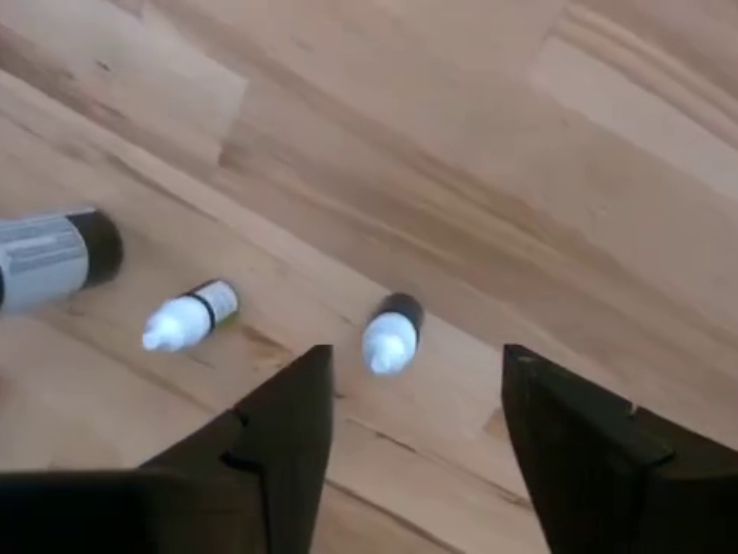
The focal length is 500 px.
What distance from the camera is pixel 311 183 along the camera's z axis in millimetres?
190

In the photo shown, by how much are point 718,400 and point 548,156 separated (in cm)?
11.1

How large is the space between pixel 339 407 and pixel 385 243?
0.240 feet

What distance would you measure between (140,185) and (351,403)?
0.125 m

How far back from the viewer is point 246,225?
7.84 inches

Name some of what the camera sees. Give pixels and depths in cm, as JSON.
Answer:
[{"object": "tiny white-capped bottle", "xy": [391, 336], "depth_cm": 15.8}]

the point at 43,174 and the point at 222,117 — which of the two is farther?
the point at 43,174

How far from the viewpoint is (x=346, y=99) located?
180mm

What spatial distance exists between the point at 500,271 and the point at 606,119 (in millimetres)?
63

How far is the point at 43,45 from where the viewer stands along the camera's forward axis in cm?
19.7

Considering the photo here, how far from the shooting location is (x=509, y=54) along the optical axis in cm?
16.7

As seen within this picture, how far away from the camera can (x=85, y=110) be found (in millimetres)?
200

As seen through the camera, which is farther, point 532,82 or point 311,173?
point 311,173

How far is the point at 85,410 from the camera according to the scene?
237 millimetres

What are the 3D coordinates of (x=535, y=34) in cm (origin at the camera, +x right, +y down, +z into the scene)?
(5.6, -8.1, 16.4)

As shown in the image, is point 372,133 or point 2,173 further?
point 2,173

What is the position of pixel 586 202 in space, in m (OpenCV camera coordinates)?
(0.076, -0.026, 0.173)

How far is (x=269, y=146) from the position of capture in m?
0.190
